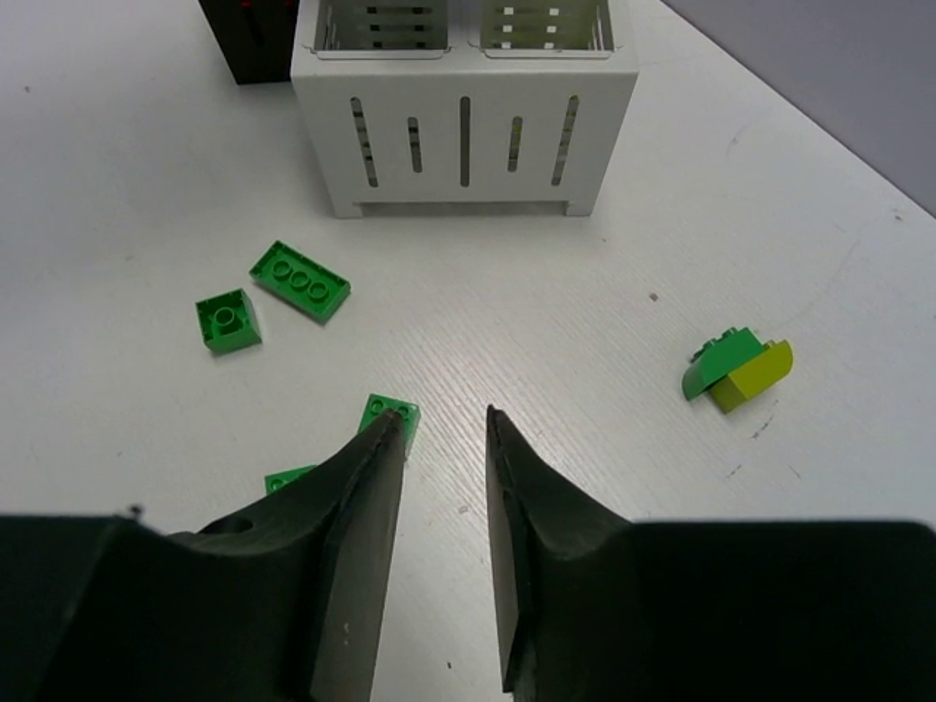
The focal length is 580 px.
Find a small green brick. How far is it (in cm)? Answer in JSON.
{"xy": [225, 315], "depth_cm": 37.8}
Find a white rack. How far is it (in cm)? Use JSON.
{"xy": [436, 101], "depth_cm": 32.3}
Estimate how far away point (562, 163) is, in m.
0.373
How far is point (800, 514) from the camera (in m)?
0.349
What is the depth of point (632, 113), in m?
0.463
